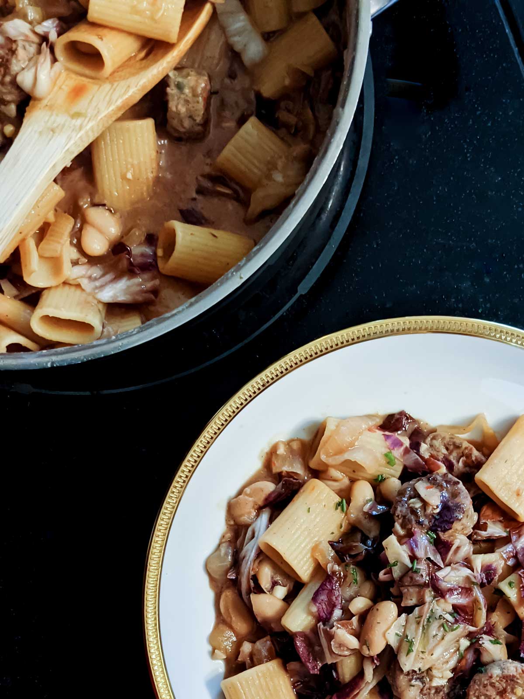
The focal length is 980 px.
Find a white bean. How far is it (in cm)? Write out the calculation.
Pixel: (377, 628)
Opposite edges: (365, 655), (389, 602)
Apparent size = √((389 − 365)² + (655 − 602)²) = 58 px
Physical size ≈ 2.4 cm
Depth = focal length × physical size / apparent size = 980 × 2.4 / 58 = 40.6 cm
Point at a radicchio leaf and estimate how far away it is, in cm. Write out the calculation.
Pixel: (251, 552)
Opposite edges: (244, 600), (262, 510)
Apparent size = √((262 − 244)² + (600 − 510)²) = 92 px
Physical size ≈ 4.1 cm
Depth = focal length × physical size / apparent size = 980 × 4.1 / 92 = 43.7 cm
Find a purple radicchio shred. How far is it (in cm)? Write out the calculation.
Pixel: (122, 274)
Opposite edges: (70, 278), (156, 266)
Apparent size = √((156 − 70)² + (278 − 266)²) = 87 px
Physical size ≈ 3.8 cm
Depth = focal length × physical size / apparent size = 980 × 3.8 / 87 = 42.8 cm
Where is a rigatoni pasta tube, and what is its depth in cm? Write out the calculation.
Pixel: (303, 529)
Opposite edges: (281, 568), (328, 487)
Apparent size = √((328 − 281)² + (568 − 487)²) = 94 px
Physical size ≈ 4.1 cm
Depth = focal length × physical size / apparent size = 980 × 4.1 / 94 = 42.7 cm
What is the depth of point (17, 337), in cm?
41.5
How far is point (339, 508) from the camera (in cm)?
43.4
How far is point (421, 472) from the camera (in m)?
0.44
